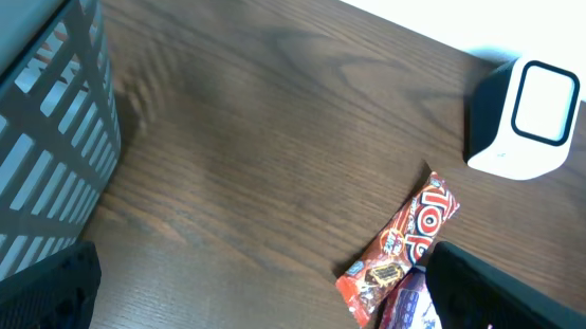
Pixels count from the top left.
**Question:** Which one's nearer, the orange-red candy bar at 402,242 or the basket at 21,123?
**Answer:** That would be the basket.

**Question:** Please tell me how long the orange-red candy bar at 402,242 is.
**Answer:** Roughly 6.4 inches at its longest.

